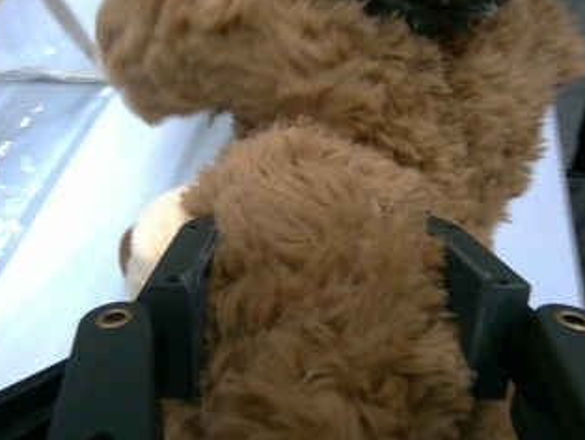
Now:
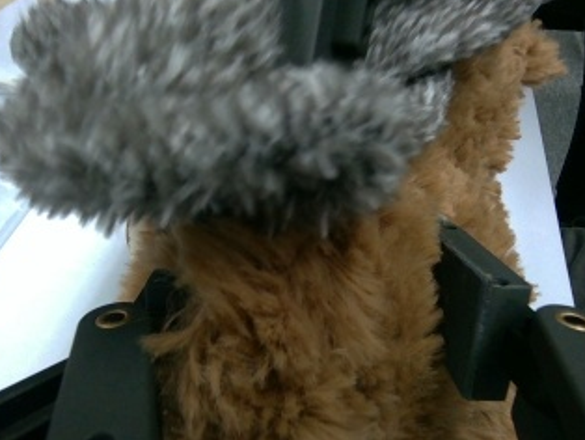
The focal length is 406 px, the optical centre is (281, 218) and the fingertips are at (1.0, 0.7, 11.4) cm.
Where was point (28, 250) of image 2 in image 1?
[53, 228]
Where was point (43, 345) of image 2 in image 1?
[73, 316]
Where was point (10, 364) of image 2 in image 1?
[44, 334]
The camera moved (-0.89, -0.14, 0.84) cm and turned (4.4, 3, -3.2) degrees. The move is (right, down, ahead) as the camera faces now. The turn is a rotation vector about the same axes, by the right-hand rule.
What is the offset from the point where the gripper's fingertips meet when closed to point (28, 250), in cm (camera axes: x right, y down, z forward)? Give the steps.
Match in image 1: (53, 228)
Lens distortion: small
With the camera's turn undone = (53, 228) rotated by (-4.4, -3, 3.2) degrees = (22, 246)
Shift in x = 22 - 28 = -6 px, too small to triangulate
Depth by eye ~ 23.3 cm
Right of the camera = (x - centre x) * depth / focal length = (28 - 281) * 23.3 / 406 = -14.5 cm
Down from the camera = (y - centre y) * depth / focal length = (250 - 218) * 23.3 / 406 = 1.8 cm
From the fingertips = (right, down, depth) - fingertips = (-14.5, 1.8, 23.3) - (1.0, 0.7, 11.4) = (-15.5, 1.1, 11.9) cm
If I closed now, would that point be between the fingertips? no
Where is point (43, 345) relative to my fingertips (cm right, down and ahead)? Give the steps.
Match in image 1: (73, 316)
Lens distortion: small
With the camera's turn undone = (73, 316) rotated by (-4.4, -3, 3.2) degrees = (34, 340)
Shift in x = 34 - 43 = -9 px, too small to triangulate
Depth by eye ~ 19.7 cm
Right of the camera ~ -11.7 cm
Down from the camera ~ 6.2 cm
From the fingertips = (right, down, depth) - fingertips = (-11.7, 6.2, 19.7) - (1.0, 0.7, 11.4) = (-12.7, 5.5, 8.3) cm
If I closed now, would that point be between the fingertips? no
